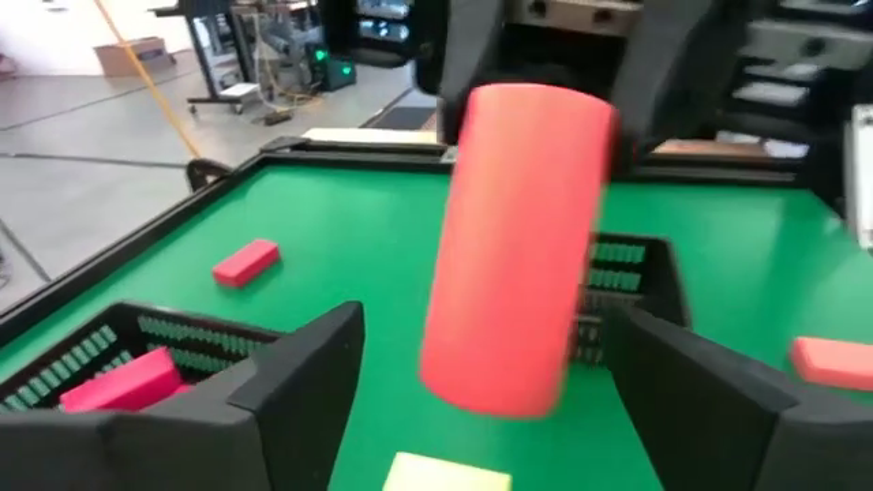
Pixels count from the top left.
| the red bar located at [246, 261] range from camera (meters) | 0.438 |
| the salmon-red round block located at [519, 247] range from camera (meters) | 0.089 |
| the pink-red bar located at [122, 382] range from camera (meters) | 0.290 |
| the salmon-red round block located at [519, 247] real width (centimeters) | 3.2 |
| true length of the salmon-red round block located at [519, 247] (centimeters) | 6.8 |
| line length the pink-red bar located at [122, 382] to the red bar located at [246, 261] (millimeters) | 168 |
